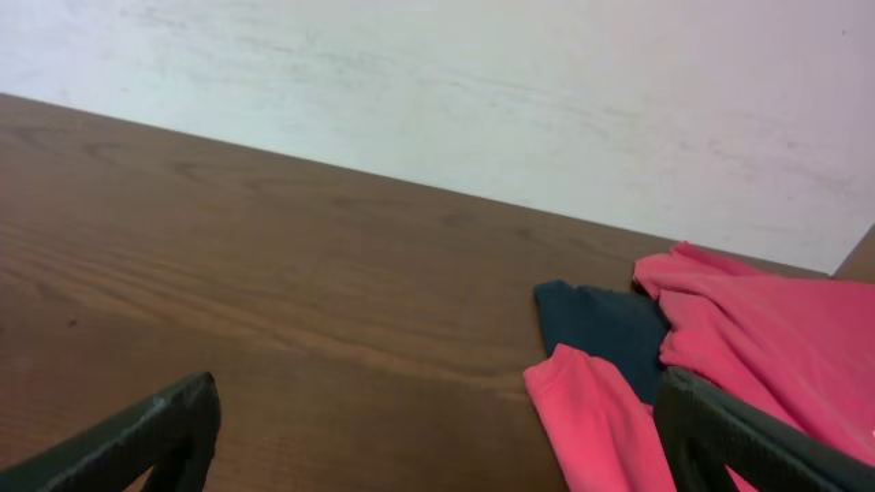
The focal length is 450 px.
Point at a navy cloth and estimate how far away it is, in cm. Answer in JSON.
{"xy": [602, 328], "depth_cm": 38.5}
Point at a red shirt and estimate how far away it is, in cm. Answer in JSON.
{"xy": [766, 342], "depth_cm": 36.4}
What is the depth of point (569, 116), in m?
0.56
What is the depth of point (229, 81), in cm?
57.7
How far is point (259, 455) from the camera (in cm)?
25.0
